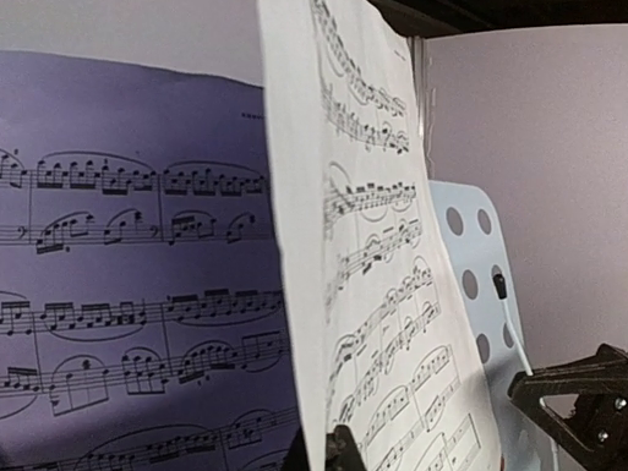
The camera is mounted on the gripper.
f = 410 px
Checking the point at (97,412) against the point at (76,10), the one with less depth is the point at (97,412).
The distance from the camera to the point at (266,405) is 14.6 centimetres.
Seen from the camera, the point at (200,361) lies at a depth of 13.7 centimetres.
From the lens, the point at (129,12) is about 46.4 centimetres away.
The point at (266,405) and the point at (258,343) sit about 2.4 centimetres from each other.
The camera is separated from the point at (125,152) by 14.2 centimetres.
